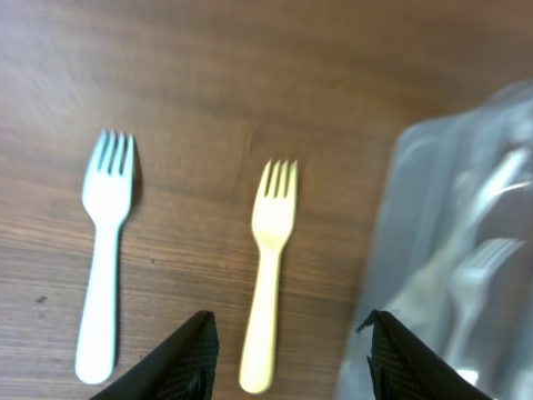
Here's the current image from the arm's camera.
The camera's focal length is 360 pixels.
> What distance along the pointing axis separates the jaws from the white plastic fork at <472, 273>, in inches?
About 6 inches, forward only.
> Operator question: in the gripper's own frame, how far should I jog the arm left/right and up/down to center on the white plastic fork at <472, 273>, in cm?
It's 13 centimeters to the right and 9 centimeters down in the gripper's frame.
